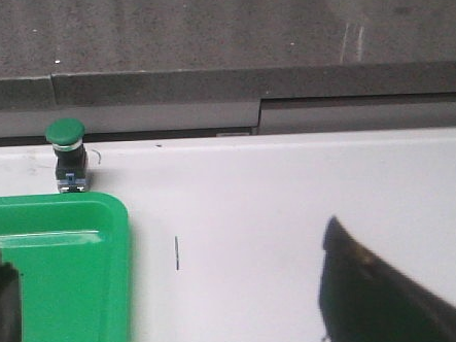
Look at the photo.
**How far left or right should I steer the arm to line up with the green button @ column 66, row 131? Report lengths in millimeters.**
92 millimeters to the left to line up with the green button @ column 66, row 131.

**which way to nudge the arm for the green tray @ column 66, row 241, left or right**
It's left for the green tray @ column 66, row 241.

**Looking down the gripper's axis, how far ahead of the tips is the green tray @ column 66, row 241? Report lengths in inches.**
Roughly 12 inches ahead of the tips.

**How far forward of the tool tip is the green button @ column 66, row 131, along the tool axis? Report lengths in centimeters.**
36 centimeters or so.

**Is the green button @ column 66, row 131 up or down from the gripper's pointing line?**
In the gripper frame, the vertical direction toward the green button @ column 66, row 131 is down.

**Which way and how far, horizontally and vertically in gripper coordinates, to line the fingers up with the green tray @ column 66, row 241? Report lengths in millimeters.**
Aligning the claw with the green tray @ column 66, row 241 in gripper coordinates takes 89 millimeters to the left and 185 millimeters down.

